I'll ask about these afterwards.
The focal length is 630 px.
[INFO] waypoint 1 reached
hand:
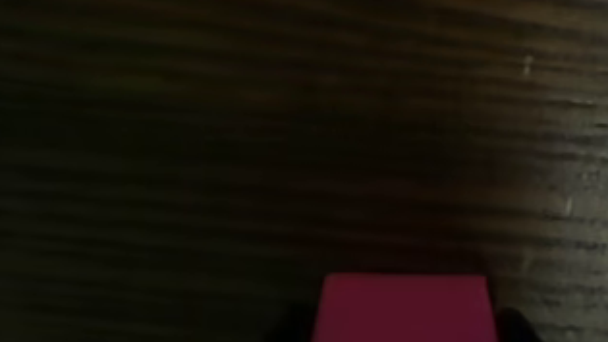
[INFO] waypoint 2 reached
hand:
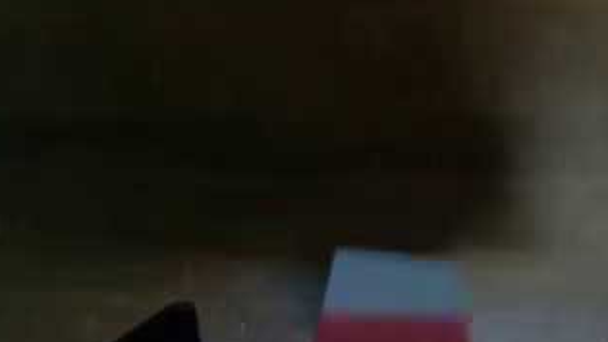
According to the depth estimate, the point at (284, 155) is 0.130 meters from the camera.
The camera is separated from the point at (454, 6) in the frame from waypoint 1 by 0.087 meters.
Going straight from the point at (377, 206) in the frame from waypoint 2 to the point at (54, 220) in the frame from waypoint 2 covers 0.068 meters.
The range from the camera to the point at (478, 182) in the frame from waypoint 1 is 0.095 meters.
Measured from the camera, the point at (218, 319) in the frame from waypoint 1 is 0.110 meters away.
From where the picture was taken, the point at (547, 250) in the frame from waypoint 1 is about 0.096 meters away.
